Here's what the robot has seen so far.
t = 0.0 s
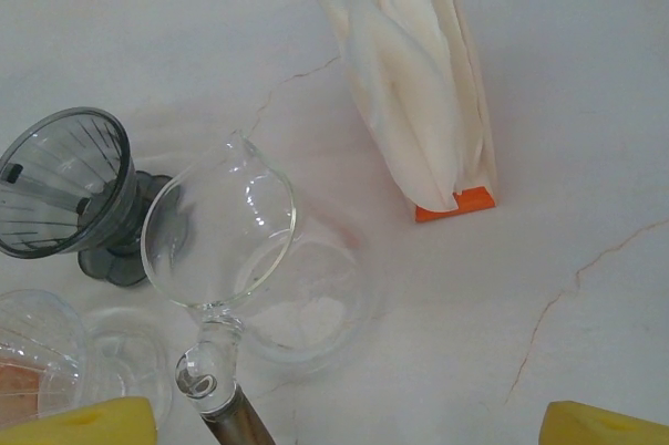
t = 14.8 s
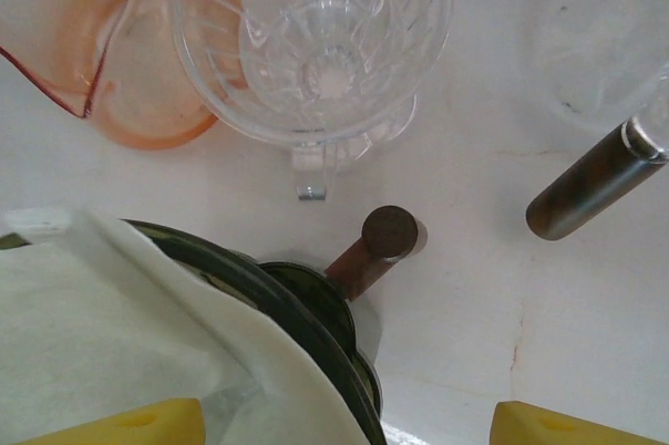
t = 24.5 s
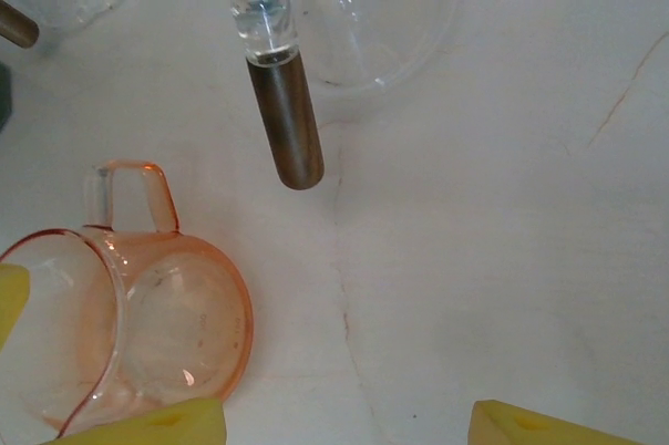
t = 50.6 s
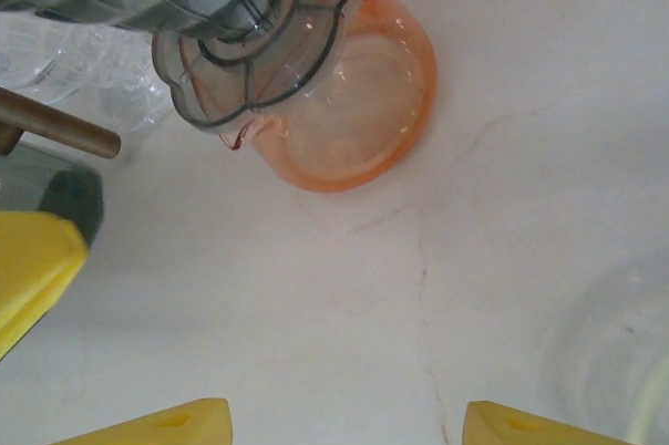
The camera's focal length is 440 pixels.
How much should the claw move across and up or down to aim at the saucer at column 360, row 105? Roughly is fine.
Right: 7 mm, up: 44 mm
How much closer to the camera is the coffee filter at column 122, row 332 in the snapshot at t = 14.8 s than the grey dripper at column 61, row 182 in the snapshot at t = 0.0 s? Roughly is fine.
212 mm
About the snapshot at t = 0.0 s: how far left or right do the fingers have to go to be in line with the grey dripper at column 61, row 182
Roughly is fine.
Left: 202 mm
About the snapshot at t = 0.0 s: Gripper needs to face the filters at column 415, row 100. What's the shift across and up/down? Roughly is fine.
Right: 35 mm, up: 48 mm
